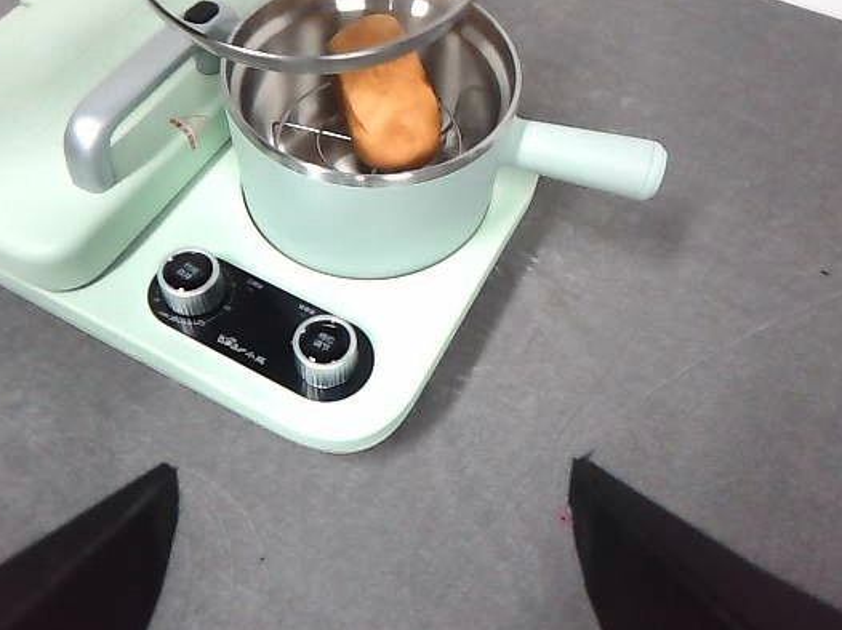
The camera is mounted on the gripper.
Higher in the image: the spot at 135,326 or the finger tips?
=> The spot at 135,326
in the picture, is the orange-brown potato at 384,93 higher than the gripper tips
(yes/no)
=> Yes
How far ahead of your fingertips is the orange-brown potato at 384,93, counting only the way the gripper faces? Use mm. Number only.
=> 282
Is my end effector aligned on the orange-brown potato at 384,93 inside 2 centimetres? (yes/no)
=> No
